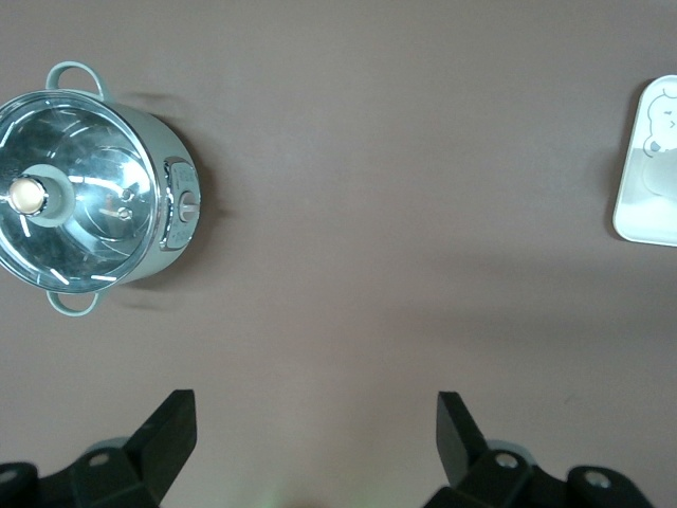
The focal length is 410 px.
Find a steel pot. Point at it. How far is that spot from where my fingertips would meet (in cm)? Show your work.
Where the fingertips would meet: pixel (316, 413), depth ≈ 16.4 cm
Steel pot: pixel (99, 189), depth ≈ 56.3 cm
Forward = object depth - fingertip depth = 56.3 - 16.4 = 39.9 cm
Right of the fingertips ≈ -32.4 cm
Down from the fingertips ≈ -15.7 cm
Total distance = √(forward² + right² + down²) = √(39.9² + (-32.4)² + (-15.7)²) = 53.7 cm
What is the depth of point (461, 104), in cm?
56.5
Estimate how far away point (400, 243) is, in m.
0.601
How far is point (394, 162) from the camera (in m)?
0.584
